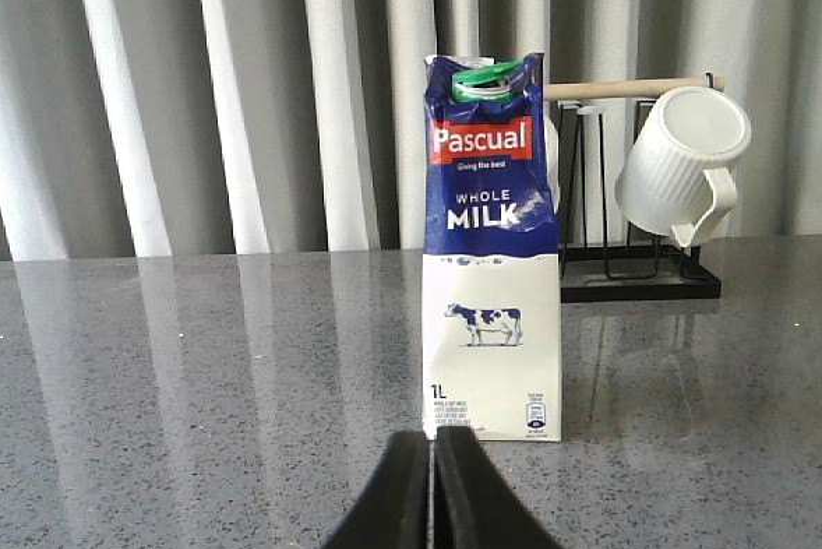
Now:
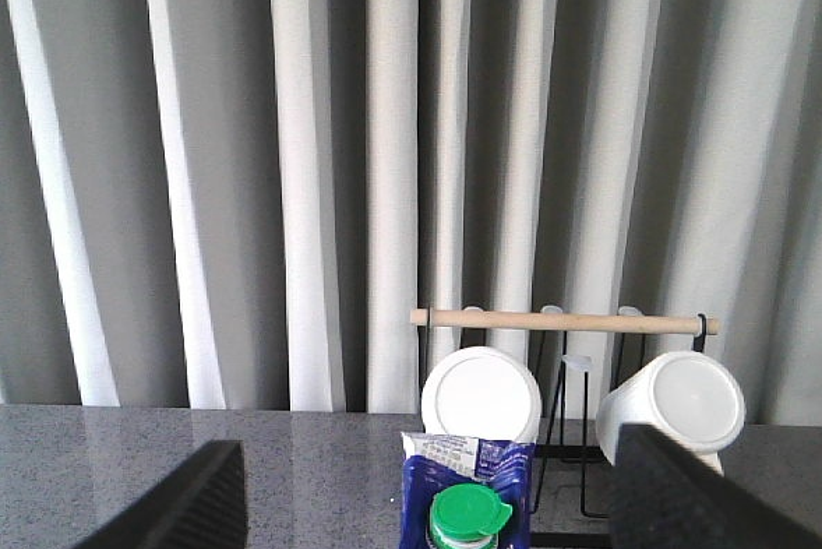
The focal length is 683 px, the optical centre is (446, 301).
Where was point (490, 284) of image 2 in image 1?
hidden
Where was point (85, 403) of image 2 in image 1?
[140, 253]
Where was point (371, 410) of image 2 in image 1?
[405, 245]
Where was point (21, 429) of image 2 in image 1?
[84, 270]
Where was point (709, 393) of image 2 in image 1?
[716, 115]
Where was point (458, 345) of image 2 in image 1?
hidden
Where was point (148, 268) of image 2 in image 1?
[191, 117]
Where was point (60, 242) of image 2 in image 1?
[111, 88]
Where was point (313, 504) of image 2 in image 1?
[355, 293]
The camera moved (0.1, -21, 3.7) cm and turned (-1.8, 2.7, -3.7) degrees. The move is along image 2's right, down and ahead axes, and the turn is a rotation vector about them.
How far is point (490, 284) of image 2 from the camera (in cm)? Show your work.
Same point in image 1: hidden, so can't triangulate
Depth by eye: about 67.5 cm
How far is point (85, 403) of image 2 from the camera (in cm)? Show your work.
Same point in image 1: (140, 253)
Lens distortion: small
Corrected for the turn = (140, 253) rotated by (1.8, -2.7, 3.7) degrees = (104, 209)
Shift in y = 209 - 403 = -194 px
Pixels from centre = 209 - 301 = -92 px
Depth = (focal length * move down - pixels from centre * move ahead) / shift = (683 * (-21) - (-92) * 3.7) / (-194) = (-14343 - (-340.4)) / (-194) = -14002.6 / (-194) = 72.2 cm
